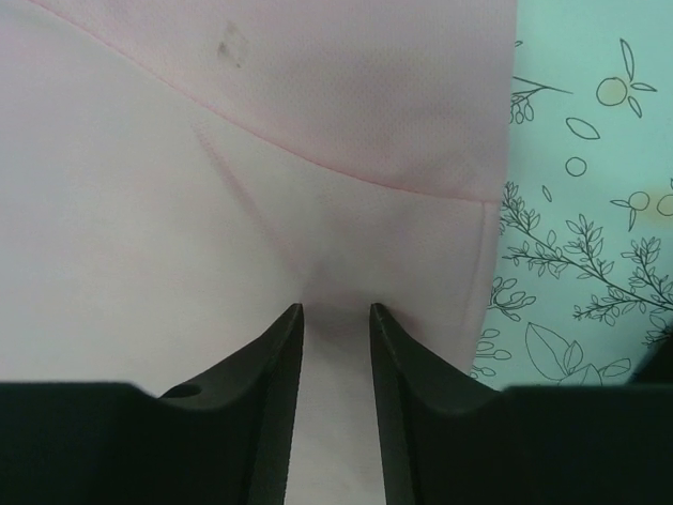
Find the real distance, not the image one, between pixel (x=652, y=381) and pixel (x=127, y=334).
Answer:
19.4 centimeters
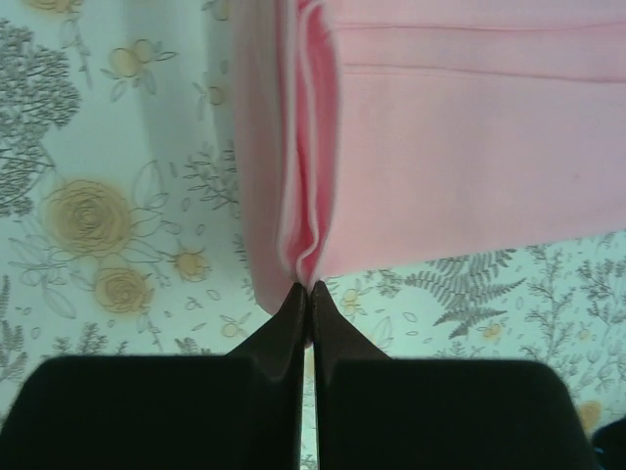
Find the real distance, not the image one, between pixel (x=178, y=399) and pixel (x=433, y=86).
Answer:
22.3 centimeters
